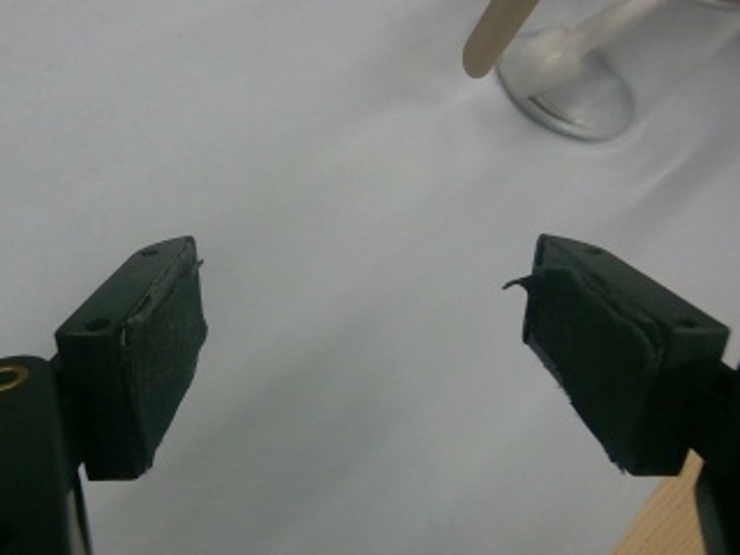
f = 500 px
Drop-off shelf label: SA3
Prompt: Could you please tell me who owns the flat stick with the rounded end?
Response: I can't tell who owns the stick from a photo.

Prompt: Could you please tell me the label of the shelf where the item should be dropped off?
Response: SA3

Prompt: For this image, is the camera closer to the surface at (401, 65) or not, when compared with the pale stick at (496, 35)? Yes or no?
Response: No.

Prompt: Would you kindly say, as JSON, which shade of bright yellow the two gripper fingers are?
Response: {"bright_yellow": false, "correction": "The two gripper fingers are dark, nearly black, not bright yellow."}

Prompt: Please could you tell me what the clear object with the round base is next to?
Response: The flat stick with a rounded end

